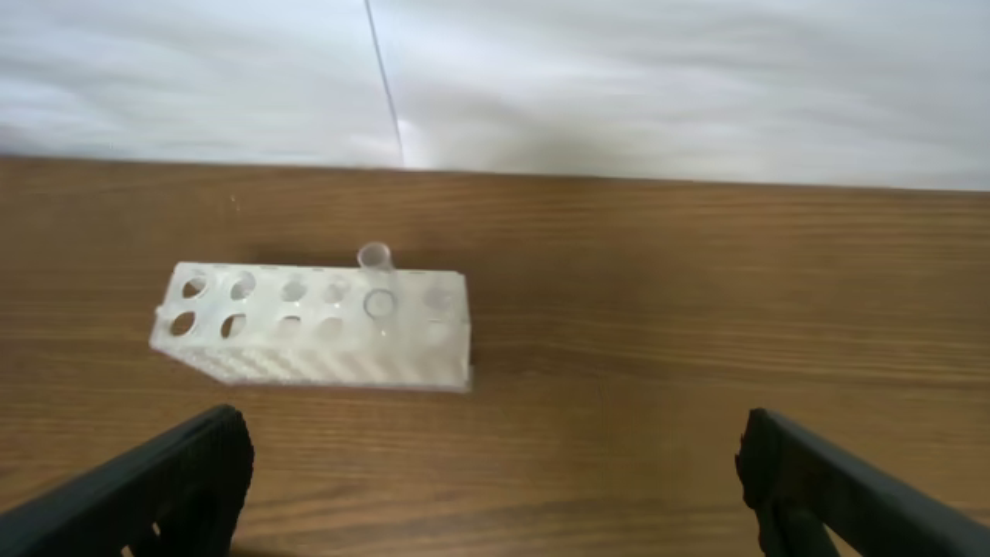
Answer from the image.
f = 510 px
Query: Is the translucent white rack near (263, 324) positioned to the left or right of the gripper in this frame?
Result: left
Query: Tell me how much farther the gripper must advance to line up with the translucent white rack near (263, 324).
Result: 17.1 cm
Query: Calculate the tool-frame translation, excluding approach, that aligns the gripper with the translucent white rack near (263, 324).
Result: left by 13.6 cm / down by 8.6 cm
